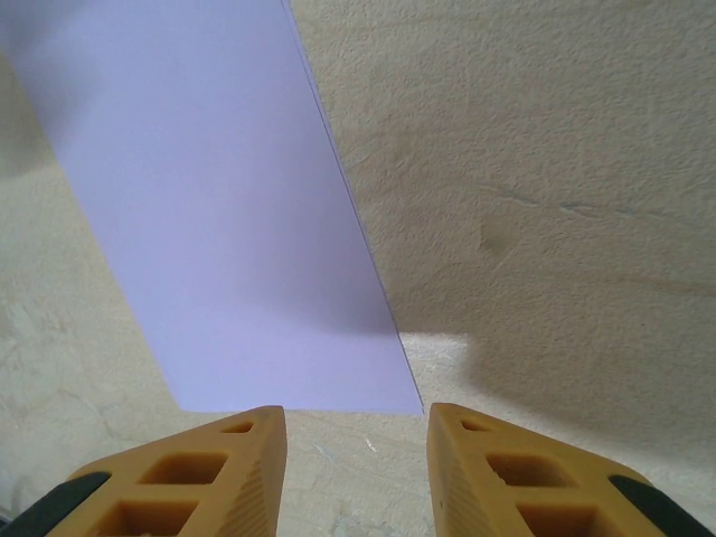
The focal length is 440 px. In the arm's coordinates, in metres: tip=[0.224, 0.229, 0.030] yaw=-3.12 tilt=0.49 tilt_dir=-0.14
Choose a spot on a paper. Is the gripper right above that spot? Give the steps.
Paper: pixel (180, 111)
Where the gripper would land: (397, 373)
Error right in the image ≈ -0.061 m
Error up in the image ≈ 0.061 m
Image right, in the arm's axes = (cos(yaw), sin(yaw)) = (cos(-3.12), sin(-3.12)) = (-1.000, -0.022)
Image up, in the arm's axes = (-sin(yaw), cos(yaw)) = (0.022, -1.000)
Move = error right * image right + error up * image up = -0.061 * (-1.000, -0.022) + 0.061 * (0.022, -1.000) = (0.062, -0.060) m
Target = tip + move = (0.224, 0.229) + (0.062, -0.060) = (0.286, 0.169) m
Length of the move = sqrt(0.062^2 + (-0.060)^2) = 0.086 m
Lined up (within 0.02 m)? 0.086 >= 0.02, so no
